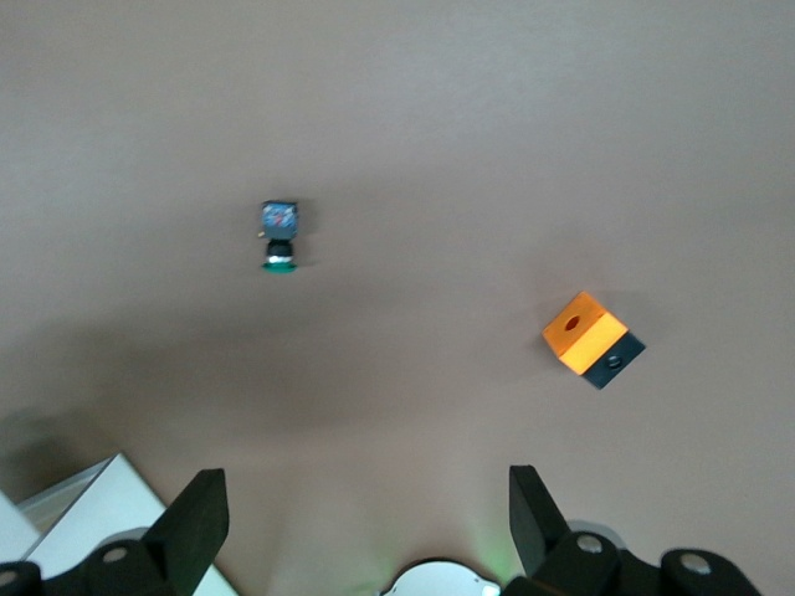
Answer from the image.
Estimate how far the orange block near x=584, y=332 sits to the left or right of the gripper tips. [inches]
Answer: 8.5 in right
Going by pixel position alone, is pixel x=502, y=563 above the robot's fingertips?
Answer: no
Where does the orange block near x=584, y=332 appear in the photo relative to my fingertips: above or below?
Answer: above
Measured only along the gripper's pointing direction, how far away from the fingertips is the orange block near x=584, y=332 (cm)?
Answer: 35.8 cm
